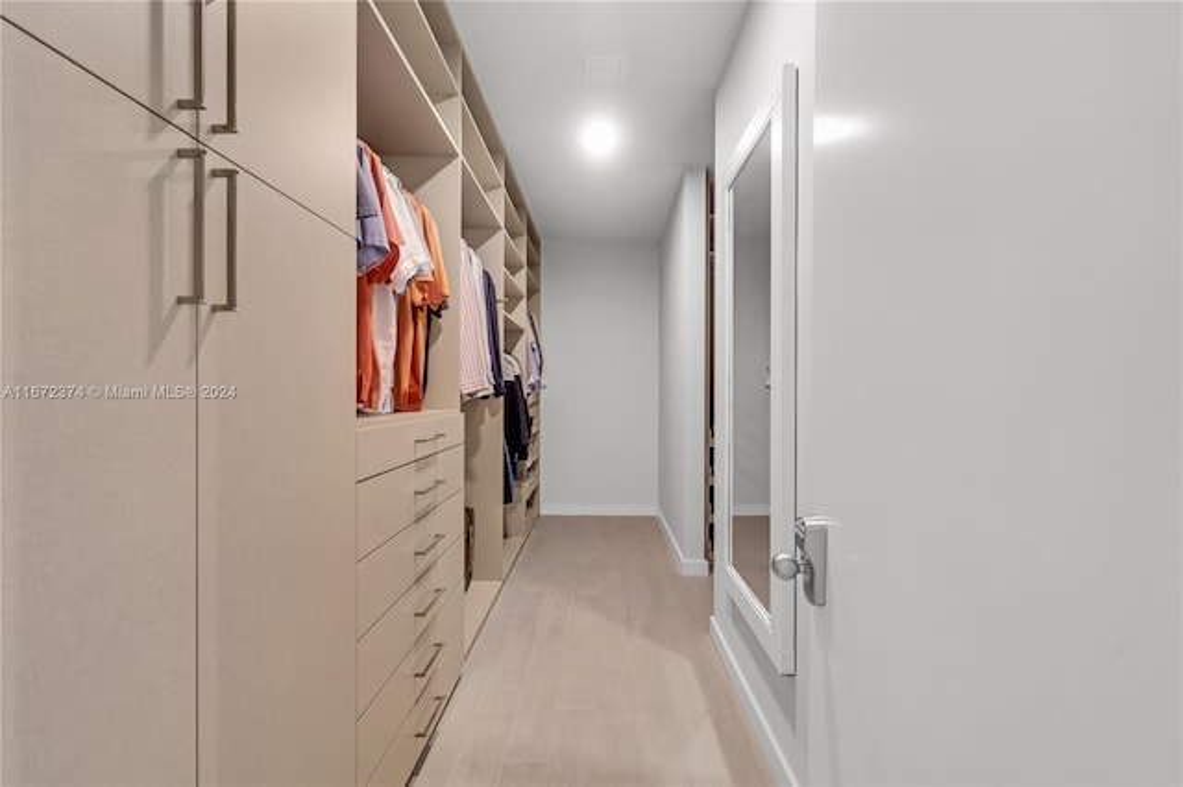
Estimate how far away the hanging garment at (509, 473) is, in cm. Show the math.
Edge pixels: (506, 442), (507, 504)
Actual size ≈ 35.3 cm
Apparent size = √((507 - 506)² + (504 - 442)²) = 62 px
Focal length ≈ 630 px
Depth = focal length · actual size / apparent size = 630 · 35.3 / 62 = 358.7 cm
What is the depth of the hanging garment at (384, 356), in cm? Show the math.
Edge pixels: (384, 284), (384, 413)
Actual size ≈ 33.4 cm
Apparent size = 413 - 284 = 129 px
Depth = focal length · actual size / apparent size = 630 · 33.4 / 129 = 163.1 cm
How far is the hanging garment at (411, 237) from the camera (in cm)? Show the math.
Edge pixels: (388, 169), (397, 293)
Actual size ≈ 32.7 cm
Apparent size = √((397 - 388)² + (293 - 169)²) = 124 px
Depth = focal length · actual size / apparent size = 630 · 32.7 / 124 = 166.1 cm
